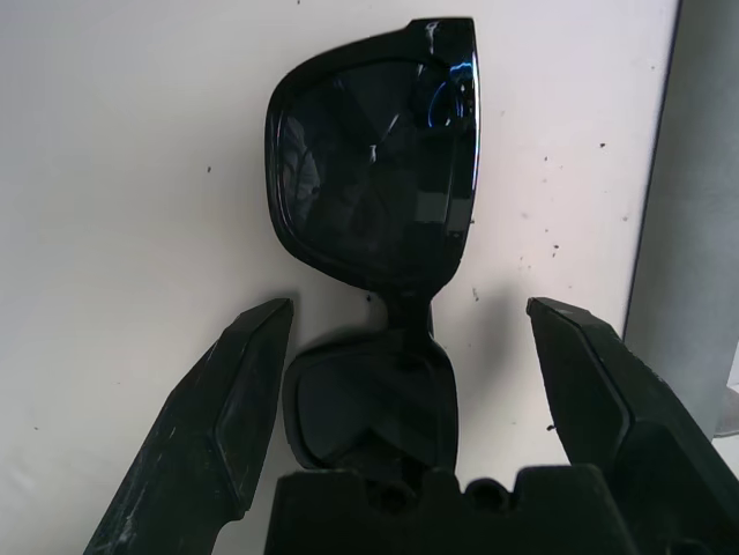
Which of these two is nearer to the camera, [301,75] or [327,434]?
[301,75]

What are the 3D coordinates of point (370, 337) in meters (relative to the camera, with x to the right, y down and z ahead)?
(0.002, 0.018, 0.136)

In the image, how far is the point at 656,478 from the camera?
7.5 cm

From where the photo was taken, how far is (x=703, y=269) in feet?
0.460

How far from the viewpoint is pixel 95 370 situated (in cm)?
13.8

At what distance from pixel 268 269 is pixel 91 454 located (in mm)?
85

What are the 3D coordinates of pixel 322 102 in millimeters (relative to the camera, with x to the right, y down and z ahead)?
(-10, -46, 118)

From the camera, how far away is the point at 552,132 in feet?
0.468

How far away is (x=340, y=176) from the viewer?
12.0 cm

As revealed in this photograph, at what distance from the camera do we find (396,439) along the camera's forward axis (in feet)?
0.466

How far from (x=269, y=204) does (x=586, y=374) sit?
0.291 feet

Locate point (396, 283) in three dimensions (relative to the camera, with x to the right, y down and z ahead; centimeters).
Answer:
(0.9, 0.2, 12.2)

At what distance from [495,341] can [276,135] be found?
10.4 centimetres

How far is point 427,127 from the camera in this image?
111 millimetres

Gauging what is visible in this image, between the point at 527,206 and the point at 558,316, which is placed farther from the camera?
the point at 527,206

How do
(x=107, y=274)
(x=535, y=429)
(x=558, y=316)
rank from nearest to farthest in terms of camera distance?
(x=558, y=316) → (x=107, y=274) → (x=535, y=429)

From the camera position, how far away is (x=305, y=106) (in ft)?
0.392

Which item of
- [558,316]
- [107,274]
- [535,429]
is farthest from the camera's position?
[535,429]

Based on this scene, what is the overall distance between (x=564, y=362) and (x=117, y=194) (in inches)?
4.77

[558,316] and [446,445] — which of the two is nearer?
[558,316]

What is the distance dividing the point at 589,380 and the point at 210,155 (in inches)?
4.23

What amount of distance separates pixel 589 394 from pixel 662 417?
16mm

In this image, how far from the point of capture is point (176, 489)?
0.071m
